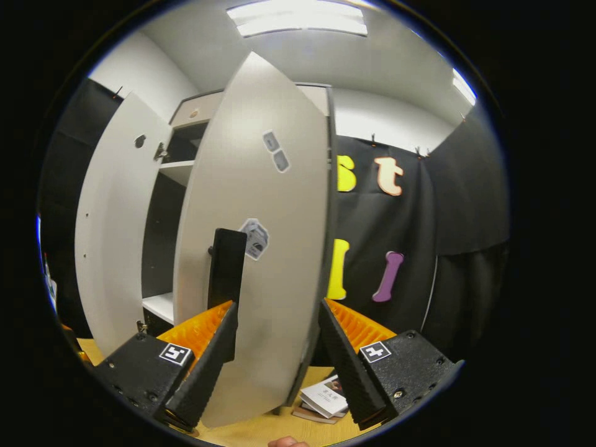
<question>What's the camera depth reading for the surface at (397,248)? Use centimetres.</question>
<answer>83.0 cm</answer>
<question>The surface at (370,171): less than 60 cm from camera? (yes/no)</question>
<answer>no</answer>
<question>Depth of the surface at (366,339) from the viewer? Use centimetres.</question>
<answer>8.3 cm</answer>
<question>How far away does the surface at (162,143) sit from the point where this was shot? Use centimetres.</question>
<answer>41.3 cm</answer>
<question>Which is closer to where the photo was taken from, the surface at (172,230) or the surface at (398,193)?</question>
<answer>the surface at (172,230)</answer>
